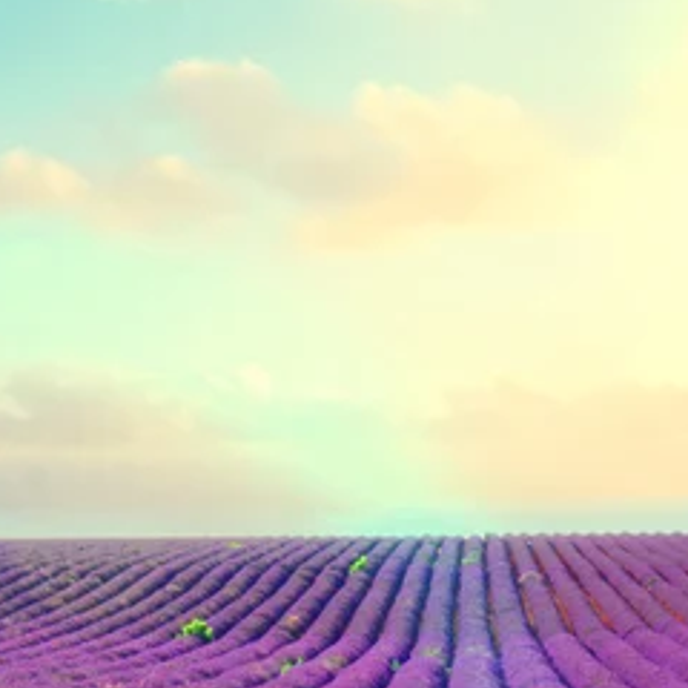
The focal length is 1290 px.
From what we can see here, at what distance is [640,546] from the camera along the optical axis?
4824 cm

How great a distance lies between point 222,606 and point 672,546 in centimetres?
2013

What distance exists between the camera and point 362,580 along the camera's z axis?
141ft

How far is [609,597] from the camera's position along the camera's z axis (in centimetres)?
3420

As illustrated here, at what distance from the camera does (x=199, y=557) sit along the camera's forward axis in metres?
46.8

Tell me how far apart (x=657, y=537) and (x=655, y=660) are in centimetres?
3051

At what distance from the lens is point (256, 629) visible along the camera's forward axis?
31.1 metres

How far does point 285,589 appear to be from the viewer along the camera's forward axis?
38.5 m

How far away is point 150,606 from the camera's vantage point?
3408 cm

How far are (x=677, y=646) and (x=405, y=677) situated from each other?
5632mm

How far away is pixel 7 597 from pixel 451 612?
12289 mm

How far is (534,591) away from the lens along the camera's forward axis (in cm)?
3790

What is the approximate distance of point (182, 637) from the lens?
2907 centimetres

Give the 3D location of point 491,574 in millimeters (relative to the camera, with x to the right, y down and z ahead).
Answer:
(5221, 8215, 44859)

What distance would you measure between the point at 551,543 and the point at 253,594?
19.8 meters

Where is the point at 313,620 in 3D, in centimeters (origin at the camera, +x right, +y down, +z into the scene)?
(-80, 730, 3348)

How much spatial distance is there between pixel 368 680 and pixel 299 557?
2663 centimetres

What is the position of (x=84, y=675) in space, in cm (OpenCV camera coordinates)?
(-430, 554, 2149)
